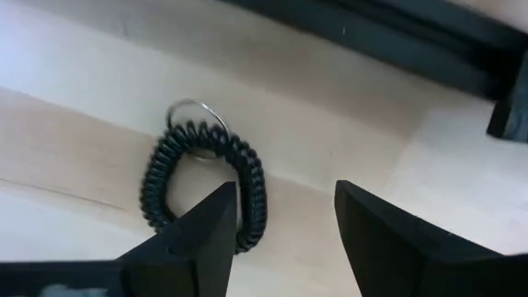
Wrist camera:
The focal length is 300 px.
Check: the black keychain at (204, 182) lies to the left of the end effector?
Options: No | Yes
Yes
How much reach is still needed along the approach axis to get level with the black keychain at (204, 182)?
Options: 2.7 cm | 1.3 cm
1.3 cm
